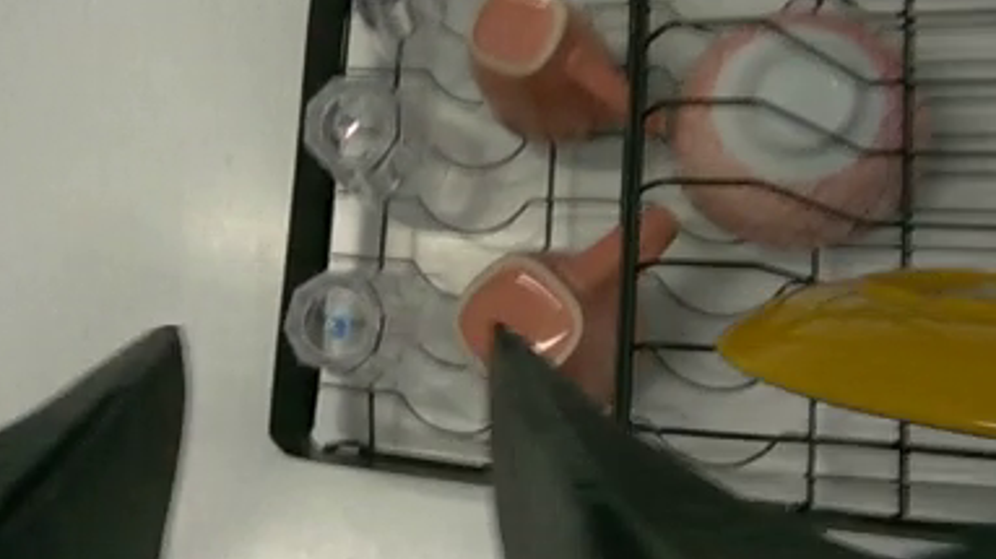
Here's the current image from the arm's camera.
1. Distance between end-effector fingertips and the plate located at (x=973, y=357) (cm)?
12.5
